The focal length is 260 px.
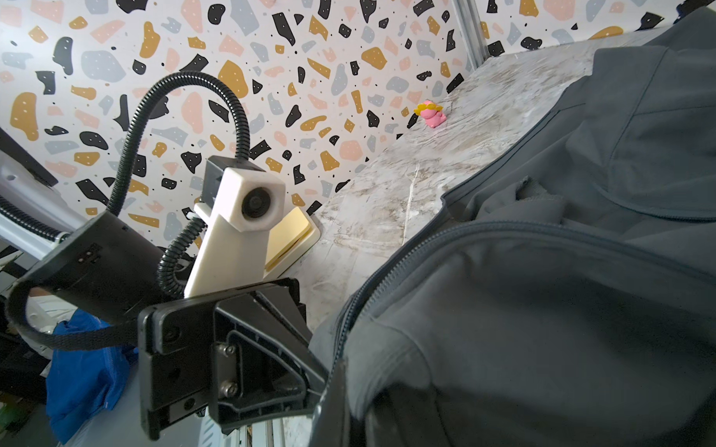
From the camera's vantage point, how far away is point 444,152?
473mm

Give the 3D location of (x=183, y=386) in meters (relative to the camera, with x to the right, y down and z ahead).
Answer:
(-0.095, 0.083, 0.142)

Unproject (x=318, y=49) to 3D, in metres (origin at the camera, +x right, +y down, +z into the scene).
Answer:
(-0.087, -0.364, 0.581)

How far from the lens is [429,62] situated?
670 millimetres

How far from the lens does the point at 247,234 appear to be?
16.9 cm

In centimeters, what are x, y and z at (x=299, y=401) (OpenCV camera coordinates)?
(-2.8, 8.0, 12.5)

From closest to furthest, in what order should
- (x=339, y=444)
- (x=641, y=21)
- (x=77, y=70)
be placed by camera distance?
(x=339, y=444) < (x=641, y=21) < (x=77, y=70)

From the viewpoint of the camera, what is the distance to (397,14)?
1.994 feet

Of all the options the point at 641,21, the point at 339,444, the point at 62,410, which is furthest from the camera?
the point at 62,410

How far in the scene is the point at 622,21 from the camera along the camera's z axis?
43.6cm

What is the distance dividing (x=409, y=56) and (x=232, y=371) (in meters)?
0.715

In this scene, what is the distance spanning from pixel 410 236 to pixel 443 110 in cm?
35.6

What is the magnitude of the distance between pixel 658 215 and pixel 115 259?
395mm

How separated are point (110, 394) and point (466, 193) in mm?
774

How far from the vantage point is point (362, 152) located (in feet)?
2.270

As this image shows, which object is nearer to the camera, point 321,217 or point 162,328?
point 162,328

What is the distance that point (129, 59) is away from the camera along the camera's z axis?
0.482 meters

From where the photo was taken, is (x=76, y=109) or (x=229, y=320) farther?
(x=76, y=109)

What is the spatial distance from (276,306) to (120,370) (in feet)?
2.175

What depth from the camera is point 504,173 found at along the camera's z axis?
33.2 centimetres

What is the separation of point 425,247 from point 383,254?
0.905 feet

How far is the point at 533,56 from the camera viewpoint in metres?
0.528

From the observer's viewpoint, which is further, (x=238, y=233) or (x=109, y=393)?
(x=109, y=393)
